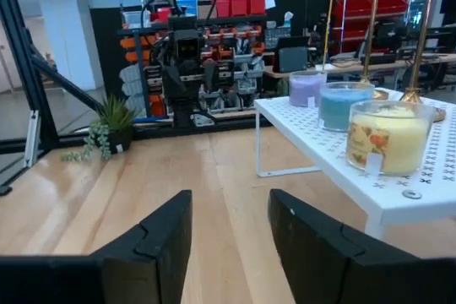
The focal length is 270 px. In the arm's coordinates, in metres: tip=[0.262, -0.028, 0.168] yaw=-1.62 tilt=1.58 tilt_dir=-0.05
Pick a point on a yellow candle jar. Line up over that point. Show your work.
Yellow candle jar: at (389, 123)
Going straight down, the gripper lands: below the picture
Error right in the picture: about 0.114 m
Error up in the picture: about 0.082 m
Picture right, in the arm's axes = (cos(yaw), sin(yaw)) = (cos(-1.62), sin(-1.62)) = (-0.049, -0.999)
Picture up, in the arm's axes = (-sin(yaw), cos(yaw)) = (0.999, -0.049)
Move = error right * picture right + error up * picture up = 0.114 * (-0.049, -0.999) + 0.082 * (0.999, -0.049) = (0.076, -0.118) m
Target = tip + move = (0.262, -0.028) + (0.076, -0.118) = (0.338, -0.146) m
Length of the move = sqrt(0.076^2 + (-0.118)^2) = 0.140 m
Lined up already (within 0.02 m)? 0.140 >= 0.02, so no
